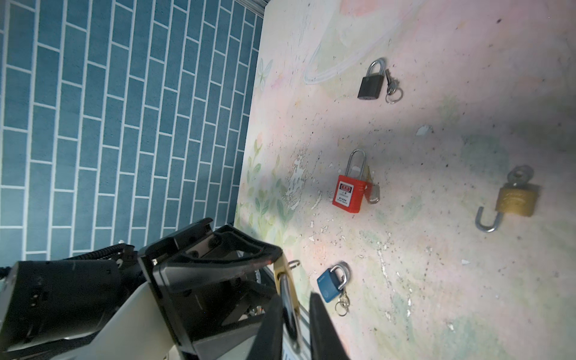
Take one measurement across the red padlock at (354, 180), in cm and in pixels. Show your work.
True size ≈ 8.0 cm
Endpoints: (342, 208), (366, 156)
Apparent size = √((366 − 342)² + (208 − 156)²) = 57 px
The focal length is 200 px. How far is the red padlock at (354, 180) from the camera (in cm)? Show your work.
Depth = focal length × true size / apparent size = 200 × 8.0 / 57 = 28.1 cm
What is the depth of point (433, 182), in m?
0.225
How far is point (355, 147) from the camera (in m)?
0.315
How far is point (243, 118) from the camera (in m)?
0.750
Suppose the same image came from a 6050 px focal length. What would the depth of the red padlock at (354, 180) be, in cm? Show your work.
Depth = focal length × true size / apparent size = 6050 × 8.0 / 57 = 849.1 cm
